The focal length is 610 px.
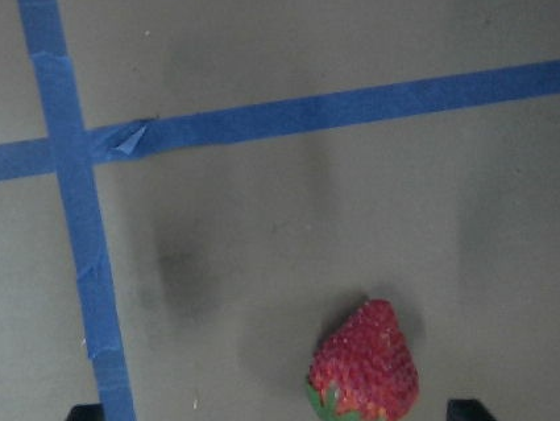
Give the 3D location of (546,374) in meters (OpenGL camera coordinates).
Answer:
(0.090, -0.056, -0.218)

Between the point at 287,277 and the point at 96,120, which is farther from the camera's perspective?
the point at 287,277

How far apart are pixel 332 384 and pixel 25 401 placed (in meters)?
0.09

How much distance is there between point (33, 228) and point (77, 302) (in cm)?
2.6

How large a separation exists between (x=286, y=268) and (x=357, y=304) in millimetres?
27

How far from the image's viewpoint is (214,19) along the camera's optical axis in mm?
164

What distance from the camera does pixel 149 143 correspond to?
0.17 meters

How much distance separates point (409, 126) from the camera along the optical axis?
0.18m

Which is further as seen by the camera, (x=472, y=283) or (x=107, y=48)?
(x=472, y=283)

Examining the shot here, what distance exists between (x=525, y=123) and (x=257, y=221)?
8.6 cm

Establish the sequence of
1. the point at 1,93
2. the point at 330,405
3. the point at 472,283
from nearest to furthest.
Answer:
the point at 1,93 < the point at 330,405 < the point at 472,283

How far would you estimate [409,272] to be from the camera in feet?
0.65

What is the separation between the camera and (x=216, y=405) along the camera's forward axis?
19.5cm

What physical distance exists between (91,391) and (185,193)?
0.225 ft

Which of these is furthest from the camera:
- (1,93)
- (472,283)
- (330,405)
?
(472,283)

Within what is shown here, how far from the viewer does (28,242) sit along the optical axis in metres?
0.17

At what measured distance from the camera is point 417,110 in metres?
0.18

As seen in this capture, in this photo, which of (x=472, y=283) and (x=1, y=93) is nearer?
(x=1, y=93)

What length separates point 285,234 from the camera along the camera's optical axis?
18.5cm

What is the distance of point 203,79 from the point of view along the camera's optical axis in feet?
0.55

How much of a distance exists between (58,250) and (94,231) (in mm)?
12

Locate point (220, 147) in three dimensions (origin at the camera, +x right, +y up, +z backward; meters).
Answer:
(-0.017, 0.018, -0.174)

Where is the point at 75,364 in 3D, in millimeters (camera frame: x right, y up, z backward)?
(-62, -47, -182)
